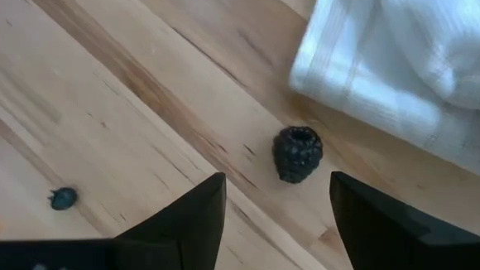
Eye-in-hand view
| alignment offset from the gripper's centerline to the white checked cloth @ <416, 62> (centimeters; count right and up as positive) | +5.0, +4.7 |
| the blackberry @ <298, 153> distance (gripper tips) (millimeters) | 15 |
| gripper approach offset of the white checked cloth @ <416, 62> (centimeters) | 0.9 |
